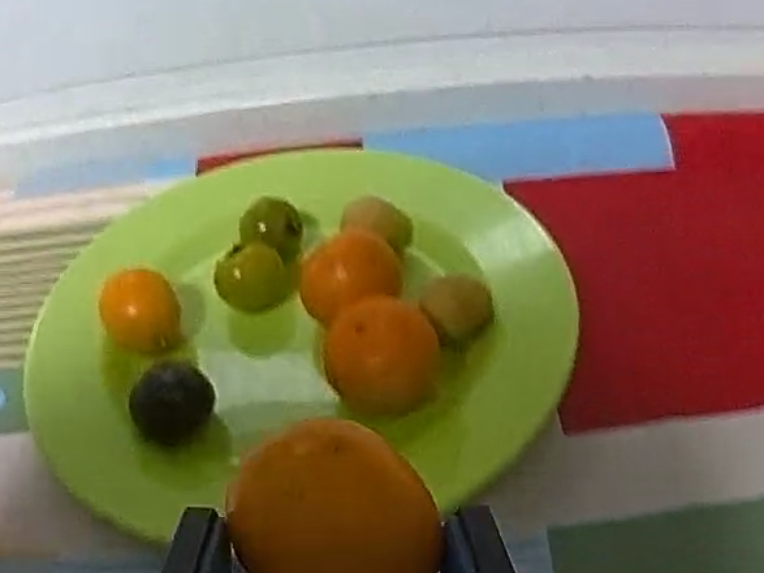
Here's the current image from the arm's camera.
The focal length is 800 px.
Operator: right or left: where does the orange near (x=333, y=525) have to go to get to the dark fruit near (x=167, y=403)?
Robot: left
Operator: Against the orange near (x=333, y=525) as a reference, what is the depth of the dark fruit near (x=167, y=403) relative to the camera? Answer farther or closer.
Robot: farther
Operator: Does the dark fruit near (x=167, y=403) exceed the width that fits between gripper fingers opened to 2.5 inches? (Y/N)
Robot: N
